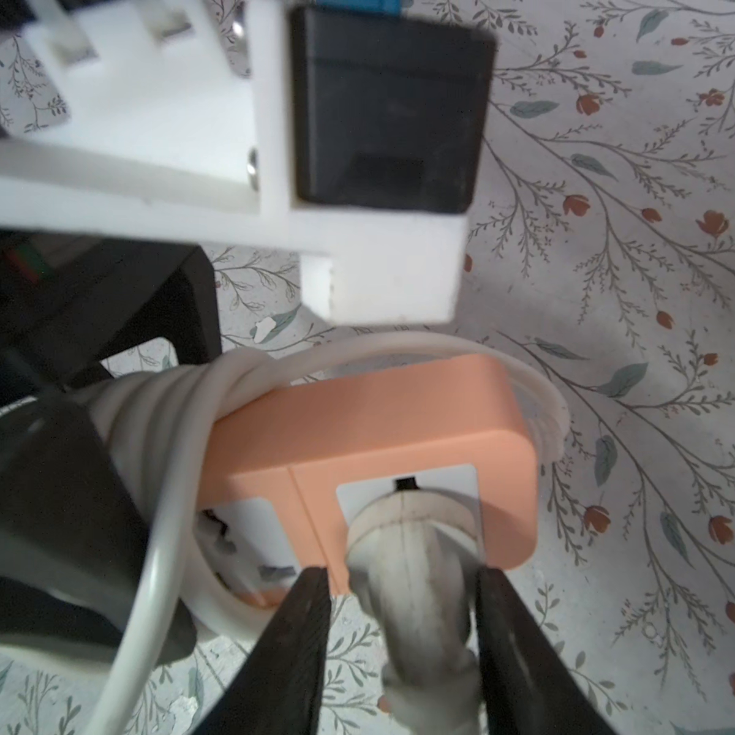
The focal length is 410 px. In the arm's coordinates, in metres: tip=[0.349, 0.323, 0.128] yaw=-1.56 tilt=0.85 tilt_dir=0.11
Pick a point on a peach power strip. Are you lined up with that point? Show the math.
Peach power strip: at (339, 442)
Going straight down, the gripper lands at: (404, 594)
Error right in the image: about -0.014 m
Error up in the image: about 0.030 m
Image right, in the arm's axes = (cos(yaw), sin(yaw)) = (cos(-1.56), sin(-1.56)) = (0.011, -1.000)
Image up, in the arm's axes = (-sin(yaw), cos(yaw)) = (1.000, 0.011)
Move = error right * image right + error up * image up = -0.014 * (0.011, -1.000) + 0.030 * (1.000, 0.011) = (0.030, 0.014) m
Target = tip + move = (0.349, 0.323) + (0.030, 0.014) = (0.379, 0.337) m
Distance to move = sqrt(0.030^2 + 0.014^2) = 0.033 m
Lined up (within 0.02 m)? 0.033 >= 0.02, so no
